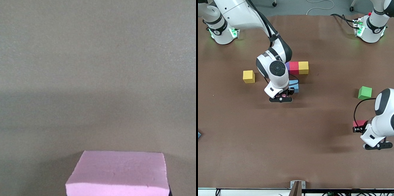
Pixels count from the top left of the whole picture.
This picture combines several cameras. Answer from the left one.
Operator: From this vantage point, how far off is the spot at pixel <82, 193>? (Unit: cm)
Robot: Close to 12.5 centimetres.
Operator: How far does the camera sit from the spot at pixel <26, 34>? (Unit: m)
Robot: Looks like 0.180 metres.
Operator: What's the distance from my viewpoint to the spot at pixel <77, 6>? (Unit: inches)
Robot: About 6.8 inches.
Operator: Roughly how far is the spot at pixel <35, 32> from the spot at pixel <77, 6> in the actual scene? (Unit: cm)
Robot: Around 3.6 centimetres.
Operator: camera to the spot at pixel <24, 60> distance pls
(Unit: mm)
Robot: Maybe 182 millimetres.
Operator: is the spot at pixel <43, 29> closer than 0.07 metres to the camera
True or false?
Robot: False.
